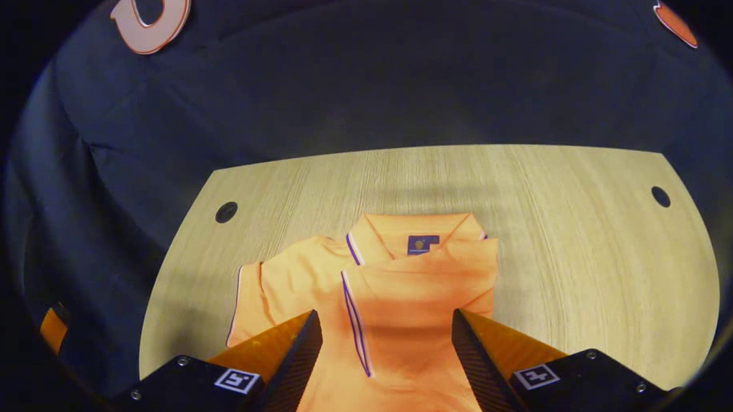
how much farther is the point at <213, 302> compared to the point at <275, 389>
Give it in cm. -> 27.5
I want to know how far the pale wood-grain desk located at <587, 236> is from the camera. Give it in cm. -> 26.0
How far away from the viewer does the point at <554, 173> sit, in cm? -> 34.5
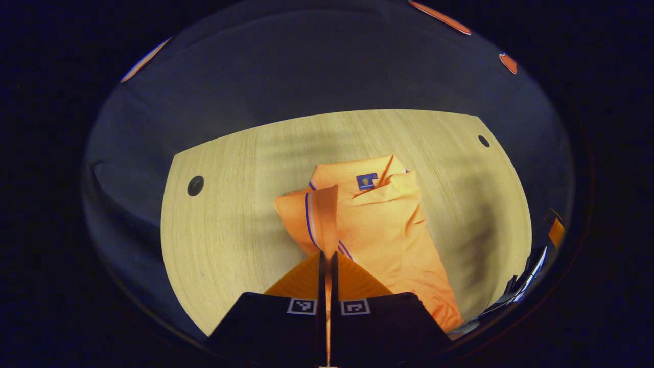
I want to know how far the collar located at <393, 179> is from the camera. Give it in cm. -> 28.1
How far away from the viewer does the point at <188, 186> sit, in cm? -> 31.3
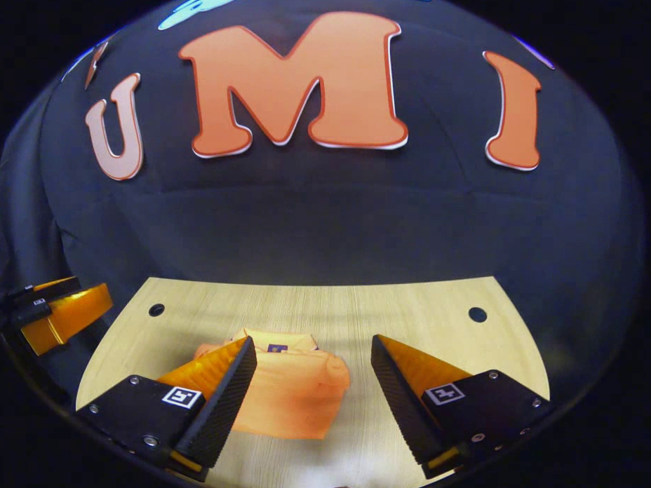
I want to know how far the point at <273, 349> is from the camera. Give it in cm. -> 40.8
How far away from the viewer does the table located at <419, 320> sit, in cm? -> 46.2
